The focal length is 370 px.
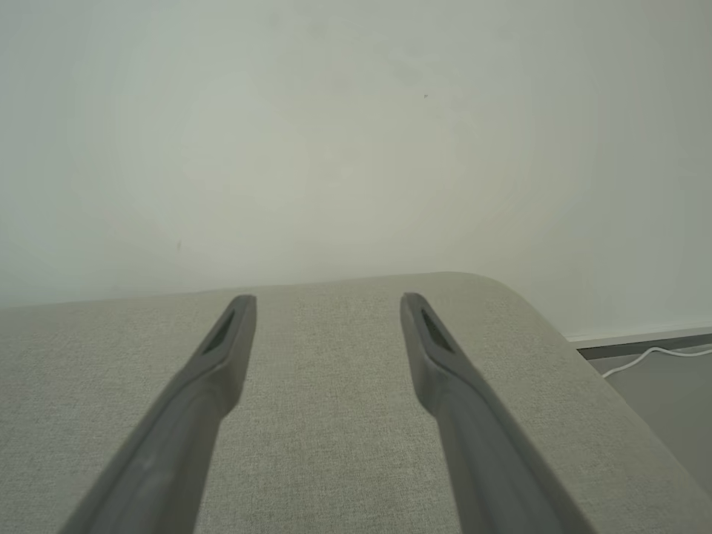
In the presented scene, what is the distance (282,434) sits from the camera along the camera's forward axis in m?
0.263

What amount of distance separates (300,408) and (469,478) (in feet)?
0.790

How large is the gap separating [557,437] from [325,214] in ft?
1.308

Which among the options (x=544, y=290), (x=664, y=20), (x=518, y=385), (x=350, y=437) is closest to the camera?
(x=350, y=437)

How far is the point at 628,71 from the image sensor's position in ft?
1.707

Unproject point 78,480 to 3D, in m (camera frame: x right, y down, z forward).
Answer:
(-0.180, 0.138, 0.223)

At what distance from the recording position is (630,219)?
0.637 metres

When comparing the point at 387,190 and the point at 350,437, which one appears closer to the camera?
the point at 350,437

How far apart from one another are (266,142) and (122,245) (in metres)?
0.270

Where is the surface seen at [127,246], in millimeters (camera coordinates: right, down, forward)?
(-346, -31, 534)

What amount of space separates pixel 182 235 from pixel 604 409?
54.6cm

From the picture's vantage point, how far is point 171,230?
0.532m

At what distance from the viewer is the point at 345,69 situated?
18.46 inches

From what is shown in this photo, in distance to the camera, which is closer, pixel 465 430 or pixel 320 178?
pixel 465 430

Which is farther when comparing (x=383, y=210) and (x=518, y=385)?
(x=383, y=210)

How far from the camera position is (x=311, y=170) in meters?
0.522

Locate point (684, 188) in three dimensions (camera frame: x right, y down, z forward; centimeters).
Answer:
(55.4, -13.2, 62.4)

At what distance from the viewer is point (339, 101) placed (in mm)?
486

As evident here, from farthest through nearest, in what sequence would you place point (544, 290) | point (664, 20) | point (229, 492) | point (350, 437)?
point (544, 290) → point (664, 20) → point (350, 437) → point (229, 492)

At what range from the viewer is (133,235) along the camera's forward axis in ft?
1.733

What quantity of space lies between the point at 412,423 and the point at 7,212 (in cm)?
60.8

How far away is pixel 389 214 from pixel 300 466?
402mm

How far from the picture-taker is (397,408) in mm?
290
